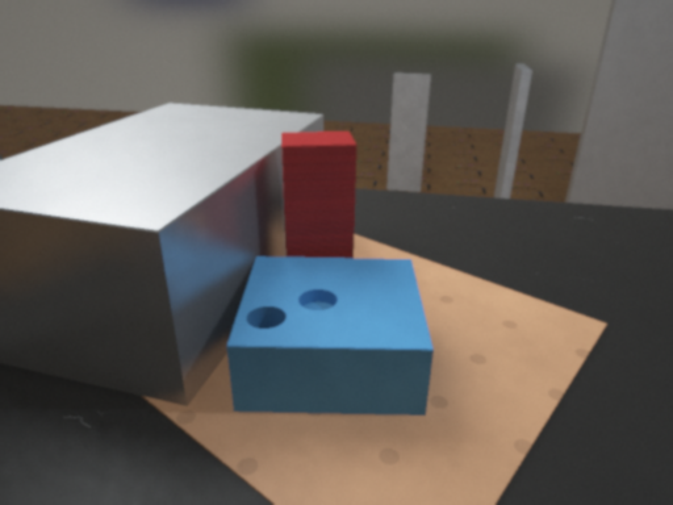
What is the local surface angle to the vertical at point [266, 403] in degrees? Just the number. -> 0
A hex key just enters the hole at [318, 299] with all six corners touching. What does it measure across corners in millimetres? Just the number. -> 23
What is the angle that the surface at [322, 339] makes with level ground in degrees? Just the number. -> 1
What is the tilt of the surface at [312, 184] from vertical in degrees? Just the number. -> 0
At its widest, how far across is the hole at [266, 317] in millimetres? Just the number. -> 22
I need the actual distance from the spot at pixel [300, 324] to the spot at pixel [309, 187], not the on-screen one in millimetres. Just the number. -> 96
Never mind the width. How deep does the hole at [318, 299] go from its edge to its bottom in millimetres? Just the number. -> 9
